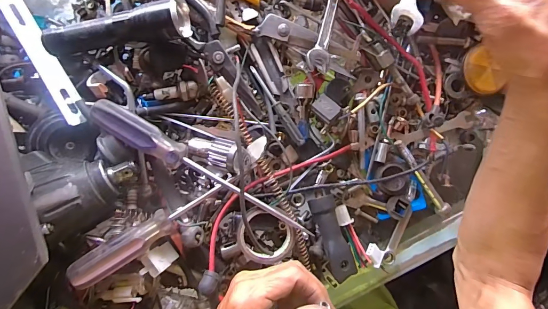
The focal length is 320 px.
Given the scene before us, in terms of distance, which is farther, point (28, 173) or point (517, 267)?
point (517, 267)

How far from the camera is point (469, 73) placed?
341 millimetres

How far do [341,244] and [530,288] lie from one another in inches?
7.05

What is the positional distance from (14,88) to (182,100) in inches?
6.82

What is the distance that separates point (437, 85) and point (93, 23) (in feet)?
1.156

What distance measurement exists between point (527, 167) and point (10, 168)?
40.3 centimetres

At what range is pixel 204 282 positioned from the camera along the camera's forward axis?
301 millimetres

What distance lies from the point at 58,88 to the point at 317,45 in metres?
0.259

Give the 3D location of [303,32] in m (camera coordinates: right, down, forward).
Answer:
(0.030, -0.124, 0.326)

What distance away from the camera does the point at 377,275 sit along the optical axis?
14.43 inches

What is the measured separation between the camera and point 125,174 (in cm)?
29.9

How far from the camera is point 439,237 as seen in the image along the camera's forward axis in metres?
0.372

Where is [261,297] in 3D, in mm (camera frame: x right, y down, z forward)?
(-10, 108, 241)

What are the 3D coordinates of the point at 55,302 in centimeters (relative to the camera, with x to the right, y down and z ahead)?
(-21.8, 14.8, 31.8)

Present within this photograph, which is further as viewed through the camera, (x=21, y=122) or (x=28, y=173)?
(x=21, y=122)

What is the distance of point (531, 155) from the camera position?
0.251 m

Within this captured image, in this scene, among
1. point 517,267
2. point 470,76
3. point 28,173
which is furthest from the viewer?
point 470,76

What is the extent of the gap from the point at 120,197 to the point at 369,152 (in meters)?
0.268

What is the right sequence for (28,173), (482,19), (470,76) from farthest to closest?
(470,76), (28,173), (482,19)

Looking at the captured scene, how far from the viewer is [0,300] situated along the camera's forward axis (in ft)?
0.796

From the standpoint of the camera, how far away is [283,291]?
24.7cm

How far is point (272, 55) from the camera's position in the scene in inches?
13.16
